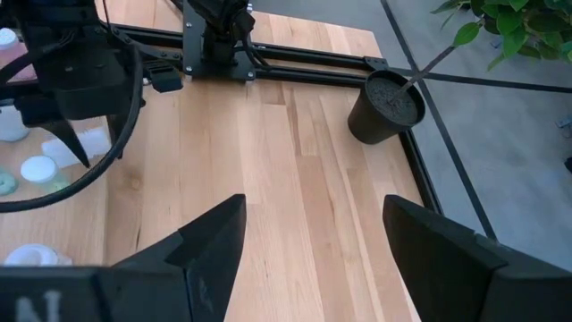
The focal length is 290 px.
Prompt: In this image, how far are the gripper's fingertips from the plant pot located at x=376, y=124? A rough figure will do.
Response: 428 mm.

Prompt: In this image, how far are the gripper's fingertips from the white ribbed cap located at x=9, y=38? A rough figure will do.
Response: 430 mm.

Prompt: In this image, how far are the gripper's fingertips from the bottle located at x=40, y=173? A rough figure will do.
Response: 303 mm.

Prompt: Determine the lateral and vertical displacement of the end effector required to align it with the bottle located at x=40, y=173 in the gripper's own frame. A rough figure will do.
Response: 253 mm left and 53 mm down.

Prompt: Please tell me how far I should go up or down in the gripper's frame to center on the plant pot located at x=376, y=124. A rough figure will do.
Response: 62 mm down.

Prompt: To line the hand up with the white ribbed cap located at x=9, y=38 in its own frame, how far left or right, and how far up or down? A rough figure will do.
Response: 335 mm left and 72 mm up.

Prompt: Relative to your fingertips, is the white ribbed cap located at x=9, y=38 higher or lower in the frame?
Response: Higher.

